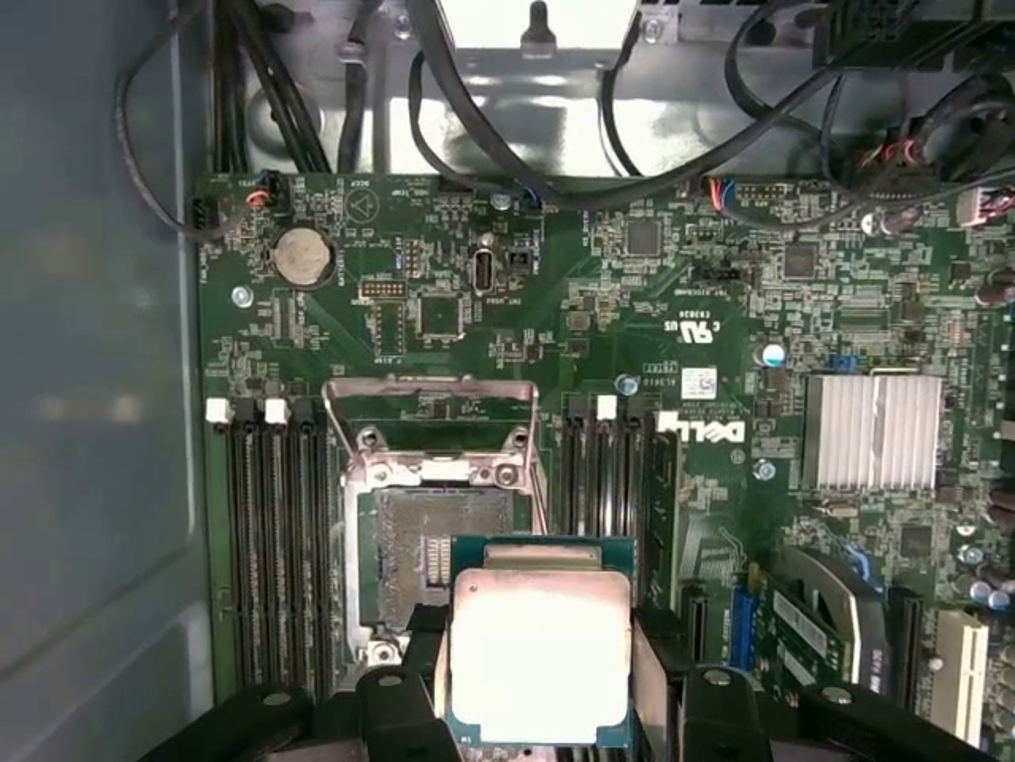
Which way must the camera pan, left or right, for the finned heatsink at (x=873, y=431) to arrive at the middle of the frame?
right
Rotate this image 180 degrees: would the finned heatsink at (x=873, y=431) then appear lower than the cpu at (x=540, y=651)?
yes
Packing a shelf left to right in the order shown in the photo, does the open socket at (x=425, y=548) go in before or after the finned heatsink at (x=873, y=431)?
before
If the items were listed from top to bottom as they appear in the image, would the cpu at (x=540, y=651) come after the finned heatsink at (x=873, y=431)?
yes
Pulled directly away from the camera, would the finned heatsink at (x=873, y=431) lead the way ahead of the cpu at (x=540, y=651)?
yes
